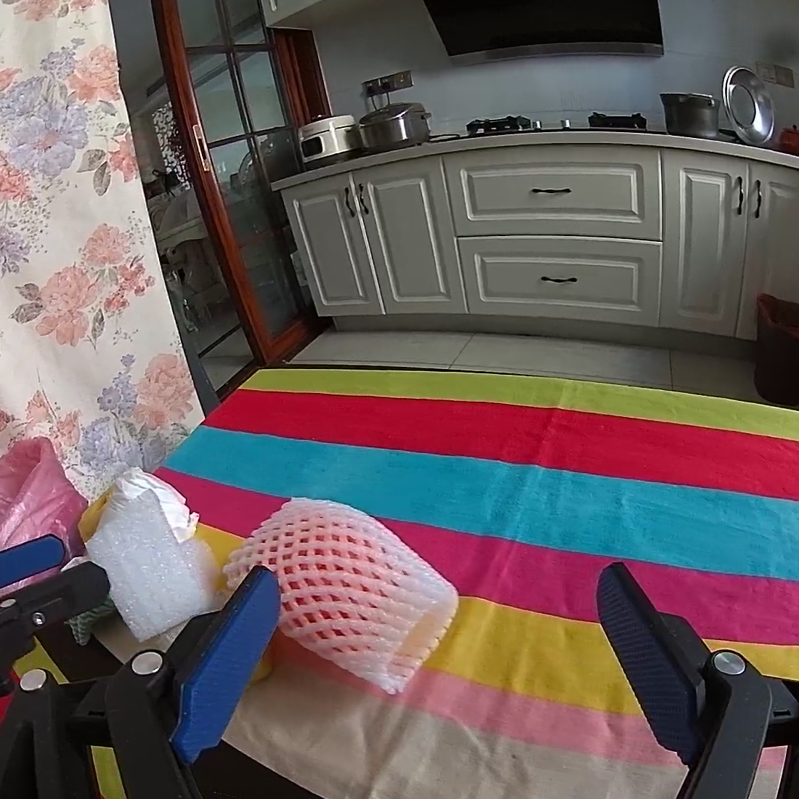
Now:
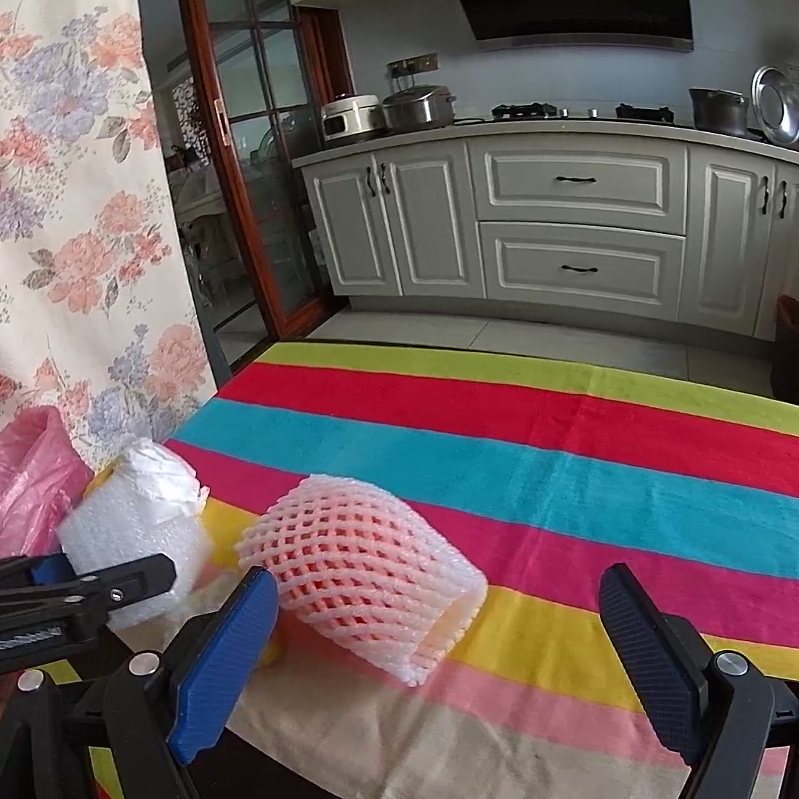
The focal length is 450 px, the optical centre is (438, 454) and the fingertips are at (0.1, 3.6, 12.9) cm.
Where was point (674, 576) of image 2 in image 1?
[646, 580]
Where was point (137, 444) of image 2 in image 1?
[128, 473]
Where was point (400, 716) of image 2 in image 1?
[383, 723]
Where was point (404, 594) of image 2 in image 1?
[379, 607]
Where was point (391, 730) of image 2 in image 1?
[375, 736]
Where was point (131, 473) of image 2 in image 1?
[123, 502]
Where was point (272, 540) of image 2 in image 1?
[257, 562]
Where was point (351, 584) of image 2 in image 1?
[330, 599]
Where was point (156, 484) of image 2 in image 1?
[148, 511]
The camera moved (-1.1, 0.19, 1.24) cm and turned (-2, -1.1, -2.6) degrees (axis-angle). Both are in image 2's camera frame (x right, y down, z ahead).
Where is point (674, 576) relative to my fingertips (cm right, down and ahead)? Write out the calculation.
Match in image 1: (646, 580)
Lens distortion: too large to triangulate
Depth ~ 20.9 cm
Right of the camera ~ 12.6 cm
Down from the camera ~ 6.5 cm
From the fingertips = (right, down, depth) - fingertips = (12.6, 6.5, 20.9) - (0.1, 3.6, 12.9) = (12.5, 2.9, 8.0) cm
Is that point where the fingertips would close? no
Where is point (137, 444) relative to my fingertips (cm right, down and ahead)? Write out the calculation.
Match in image 1: (128, 473)
Lens distortion: too large to triangulate
Depth ~ 25.7 cm
Right of the camera ~ -20.5 cm
Down from the camera ~ -0.7 cm
From the fingertips = (right, down, depth) - fingertips = (-20.5, -0.7, 25.7) - (0.1, 3.6, 12.9) = (-20.6, -4.3, 12.8) cm
Is that point where the fingertips would close? no
